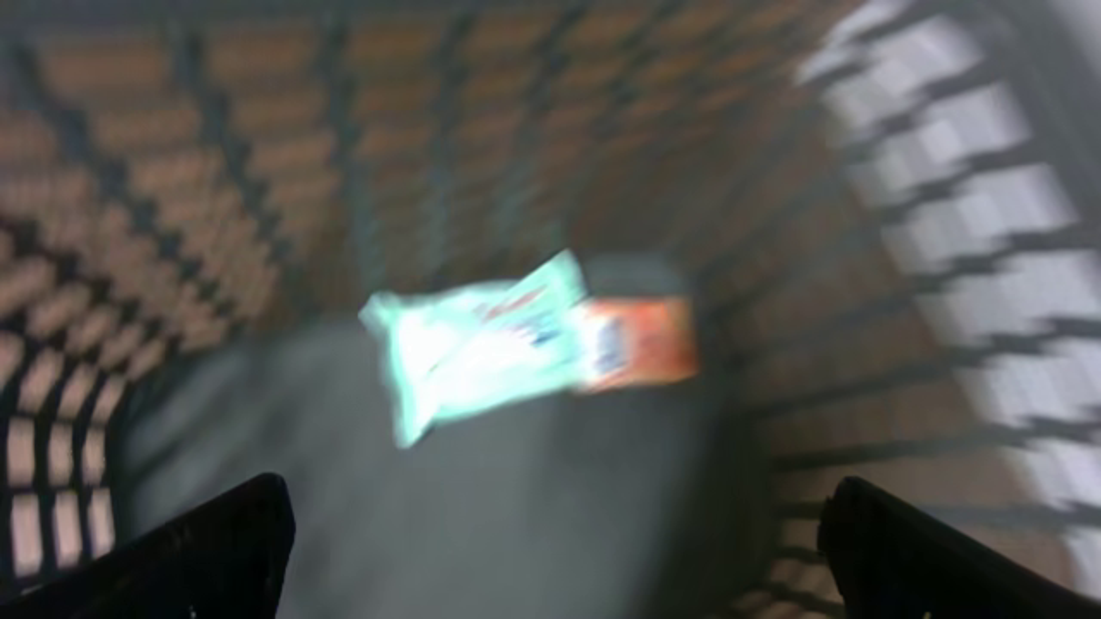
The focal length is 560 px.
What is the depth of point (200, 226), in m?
0.212
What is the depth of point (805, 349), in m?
0.322
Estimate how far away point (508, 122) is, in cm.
21.3
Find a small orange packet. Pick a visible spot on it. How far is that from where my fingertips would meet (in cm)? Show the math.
Where the fingertips would meet: at (550, 508), depth: about 9.5 cm
Small orange packet: at (632, 329), depth: about 34.5 cm
Forward = object depth - fingertip depth = 34.5 - 9.5 = 25.0 cm
Right of the fingertips: about 4.8 cm
Down from the fingertips: about -2.2 cm
Distance = sqrt(forward^2 + right^2 + down^2) = sqrt(25.0^2 + 4.8^2 + (-2.2)^2) = 25.6 cm
